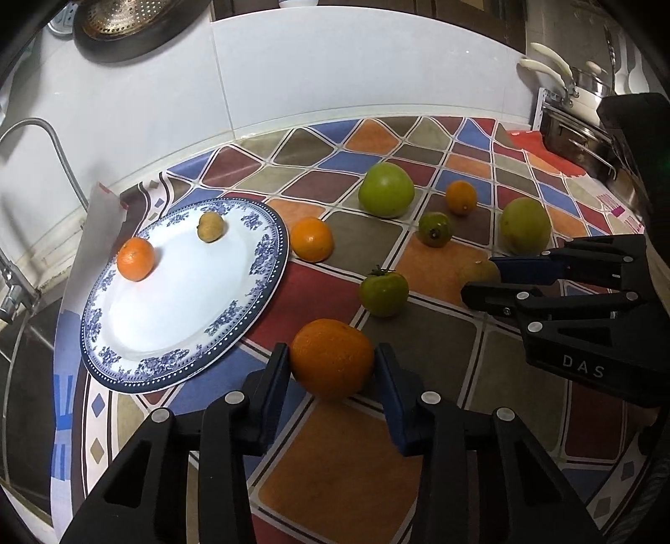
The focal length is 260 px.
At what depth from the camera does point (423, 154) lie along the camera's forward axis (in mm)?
335

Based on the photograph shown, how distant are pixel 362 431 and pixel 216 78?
1.388ft

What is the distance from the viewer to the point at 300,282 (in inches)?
7.16

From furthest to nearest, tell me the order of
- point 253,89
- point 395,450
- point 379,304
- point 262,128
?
1. point 262,128
2. point 253,89
3. point 379,304
4. point 395,450

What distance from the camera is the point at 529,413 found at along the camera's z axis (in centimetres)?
10.2

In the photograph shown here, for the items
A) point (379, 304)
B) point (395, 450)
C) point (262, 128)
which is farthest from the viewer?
point (262, 128)

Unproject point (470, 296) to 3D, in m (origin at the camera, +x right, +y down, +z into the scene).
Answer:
(0.086, 0.008, 0.143)

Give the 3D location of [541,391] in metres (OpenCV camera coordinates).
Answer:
(0.128, 0.066, 0.108)

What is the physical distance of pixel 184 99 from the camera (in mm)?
249

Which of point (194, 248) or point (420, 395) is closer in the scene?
point (420, 395)

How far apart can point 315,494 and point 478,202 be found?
29.3 cm

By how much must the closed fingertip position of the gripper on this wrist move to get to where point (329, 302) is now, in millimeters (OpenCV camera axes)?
(-2, -23, 38)

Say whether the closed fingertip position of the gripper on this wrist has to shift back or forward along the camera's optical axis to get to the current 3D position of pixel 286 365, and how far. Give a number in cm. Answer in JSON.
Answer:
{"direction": "back", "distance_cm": 2.4}

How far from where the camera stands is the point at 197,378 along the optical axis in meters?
0.14

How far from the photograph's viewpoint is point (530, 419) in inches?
3.90

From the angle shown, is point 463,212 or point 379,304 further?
point 463,212

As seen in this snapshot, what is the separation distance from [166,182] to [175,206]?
0.162 feet

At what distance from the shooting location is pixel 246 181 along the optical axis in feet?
1.01

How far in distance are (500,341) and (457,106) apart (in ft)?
1.61

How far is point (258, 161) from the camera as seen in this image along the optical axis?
33.2cm

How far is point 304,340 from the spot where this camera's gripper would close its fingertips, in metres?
0.03

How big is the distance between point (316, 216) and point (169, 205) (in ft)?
0.76

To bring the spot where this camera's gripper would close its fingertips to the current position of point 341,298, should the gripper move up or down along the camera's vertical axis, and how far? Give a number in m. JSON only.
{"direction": "up", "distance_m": 0.025}

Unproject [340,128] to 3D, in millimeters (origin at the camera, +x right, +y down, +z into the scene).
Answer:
(13, -235, 336)

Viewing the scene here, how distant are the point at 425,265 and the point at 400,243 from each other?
0.03 meters

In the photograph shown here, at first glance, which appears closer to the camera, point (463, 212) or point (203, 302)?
point (203, 302)

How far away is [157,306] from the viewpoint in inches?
6.90
